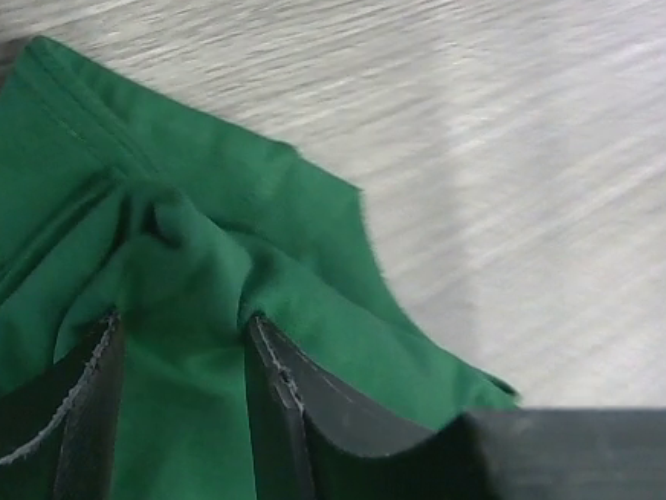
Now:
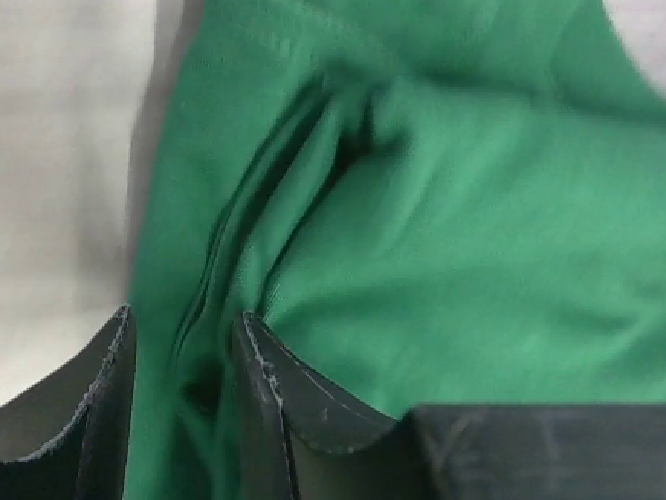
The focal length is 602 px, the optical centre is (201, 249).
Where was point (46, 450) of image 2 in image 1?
on the gripper
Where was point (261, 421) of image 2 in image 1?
on the gripper
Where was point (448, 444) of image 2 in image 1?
on the gripper
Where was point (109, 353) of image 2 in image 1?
on the gripper
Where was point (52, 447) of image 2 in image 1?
on the gripper
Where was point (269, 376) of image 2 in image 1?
on the gripper
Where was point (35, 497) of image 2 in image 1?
on the gripper
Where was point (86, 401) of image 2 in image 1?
on the gripper
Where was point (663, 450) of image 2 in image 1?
on the gripper
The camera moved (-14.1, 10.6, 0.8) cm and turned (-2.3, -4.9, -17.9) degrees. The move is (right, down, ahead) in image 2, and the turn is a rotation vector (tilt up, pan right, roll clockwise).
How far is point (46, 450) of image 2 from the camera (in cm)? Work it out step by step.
Same point in image 1: it moves with the camera, so can't triangulate
Estimated depth: about 6.7 cm
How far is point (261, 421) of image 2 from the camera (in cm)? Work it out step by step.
Same point in image 1: it moves with the camera, so can't triangulate
Estimated depth: about 8.6 cm
